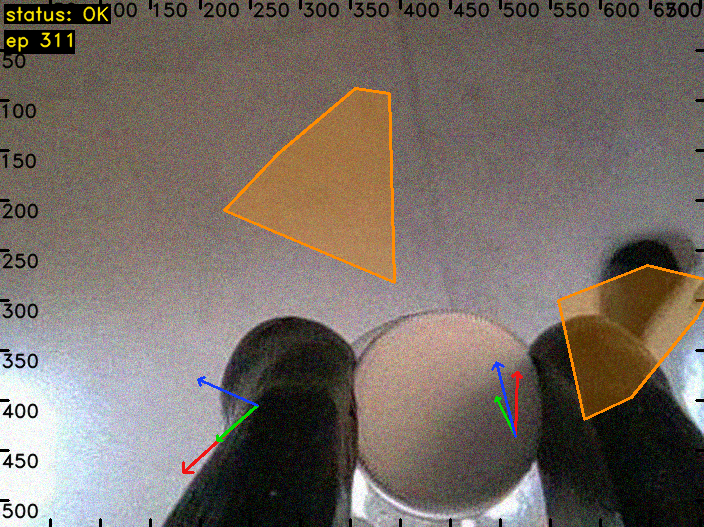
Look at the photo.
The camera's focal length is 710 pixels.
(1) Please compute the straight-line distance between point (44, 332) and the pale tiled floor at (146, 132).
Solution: Point (44, 332) and the pale tiled floor at (146, 132) are 217 millimeters apart.
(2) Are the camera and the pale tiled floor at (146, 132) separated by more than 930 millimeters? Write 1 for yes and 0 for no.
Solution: 0
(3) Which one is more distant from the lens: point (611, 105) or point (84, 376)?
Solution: In terms of distance to the camera, between point (611, 105) and point (84, 376) the larger belongs to point (84, 376).
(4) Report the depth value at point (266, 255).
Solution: The distance from the camera to point (266, 255) is 635 millimeters.
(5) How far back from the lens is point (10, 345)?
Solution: From the look of it, point (10, 345) is 704 millimeters from the camera.
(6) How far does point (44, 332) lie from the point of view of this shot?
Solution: The camera is separated from point (44, 332) by 694 millimeters.
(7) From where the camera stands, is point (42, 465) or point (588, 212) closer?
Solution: Of point (42, 465) and point (588, 212), nearest the camera position is point (588, 212).
